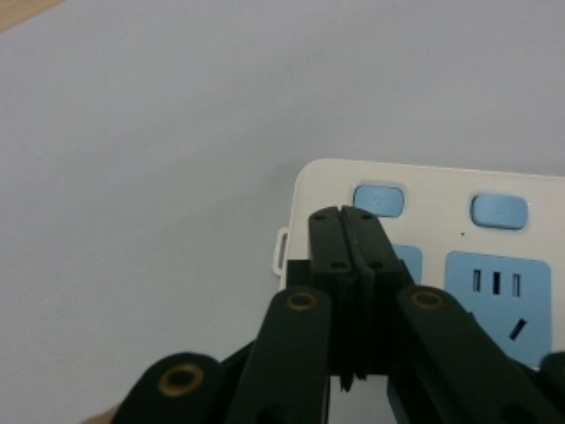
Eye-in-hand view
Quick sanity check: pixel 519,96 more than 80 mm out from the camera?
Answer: Yes.
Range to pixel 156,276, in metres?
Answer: It's roughly 0.183 m from the lens.
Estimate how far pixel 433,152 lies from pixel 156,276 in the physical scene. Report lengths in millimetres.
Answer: approx 141 mm
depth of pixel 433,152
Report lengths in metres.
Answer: It's roughly 0.172 m from the lens.
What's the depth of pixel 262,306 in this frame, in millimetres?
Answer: Pixel 262,306 sits about 169 mm away.
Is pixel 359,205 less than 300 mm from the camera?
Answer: Yes.
